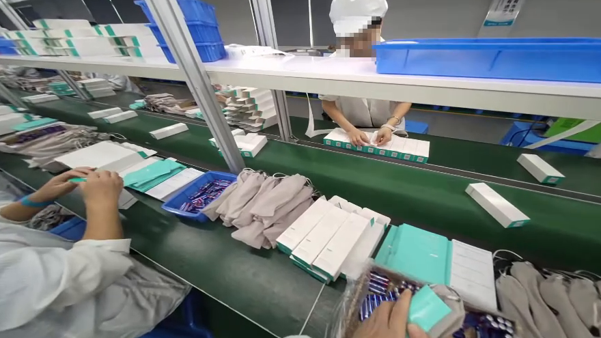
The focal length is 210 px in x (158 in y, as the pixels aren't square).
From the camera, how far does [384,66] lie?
1.092 feet

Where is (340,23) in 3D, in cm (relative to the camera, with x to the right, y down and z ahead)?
(12.4, -61.1, 58.0)

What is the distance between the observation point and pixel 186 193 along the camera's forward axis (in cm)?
75.8

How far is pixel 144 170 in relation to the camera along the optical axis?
870 mm

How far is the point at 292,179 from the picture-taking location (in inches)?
23.16

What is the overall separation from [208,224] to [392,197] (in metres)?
0.574

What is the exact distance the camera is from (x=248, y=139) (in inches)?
39.50

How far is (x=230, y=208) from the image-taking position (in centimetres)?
60.5

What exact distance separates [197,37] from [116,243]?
2.221 feet

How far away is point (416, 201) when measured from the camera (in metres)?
0.646

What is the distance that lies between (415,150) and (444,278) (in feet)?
1.843

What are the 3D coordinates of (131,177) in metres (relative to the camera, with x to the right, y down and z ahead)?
(-0.602, 0.031, 0.850)

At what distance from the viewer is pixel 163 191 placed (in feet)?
2.585

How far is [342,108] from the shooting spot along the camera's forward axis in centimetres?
100.2

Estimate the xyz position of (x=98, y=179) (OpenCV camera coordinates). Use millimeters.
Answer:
(-527, 29, 635)

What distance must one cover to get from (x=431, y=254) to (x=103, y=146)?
1.310 m
